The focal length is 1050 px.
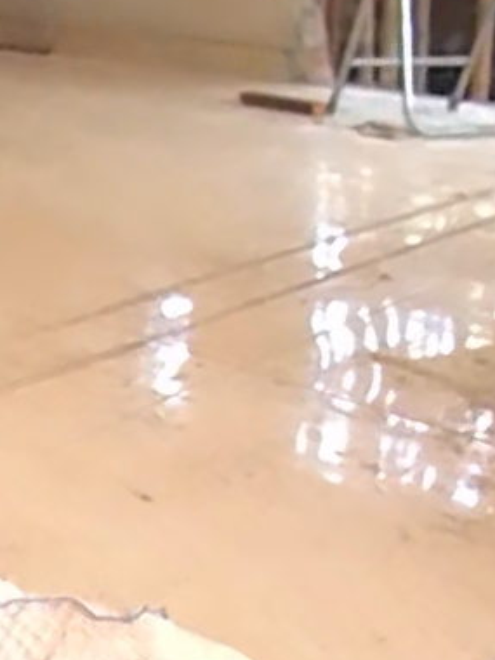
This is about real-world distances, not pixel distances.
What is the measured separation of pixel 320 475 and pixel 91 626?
560 millimetres

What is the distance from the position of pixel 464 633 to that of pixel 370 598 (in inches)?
3.22

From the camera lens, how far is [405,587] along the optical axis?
2.515 ft

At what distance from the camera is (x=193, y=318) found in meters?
1.41

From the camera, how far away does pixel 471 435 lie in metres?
1.02

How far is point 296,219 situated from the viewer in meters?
2.28

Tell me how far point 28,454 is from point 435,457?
37.8cm

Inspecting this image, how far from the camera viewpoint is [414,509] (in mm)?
893

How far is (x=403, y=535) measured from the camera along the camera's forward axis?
0.83m

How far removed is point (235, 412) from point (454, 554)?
35.7 cm

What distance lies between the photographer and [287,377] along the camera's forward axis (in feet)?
3.84

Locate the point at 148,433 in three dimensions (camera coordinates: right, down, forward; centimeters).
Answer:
(-9.8, 10.3, 104.8)

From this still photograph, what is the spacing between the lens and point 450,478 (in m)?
0.95

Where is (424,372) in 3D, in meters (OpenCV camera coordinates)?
(0.200, 0.048, 1.195)

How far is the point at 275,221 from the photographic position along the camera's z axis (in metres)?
2.37

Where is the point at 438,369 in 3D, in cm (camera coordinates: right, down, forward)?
(21.9, 4.5, 120.8)
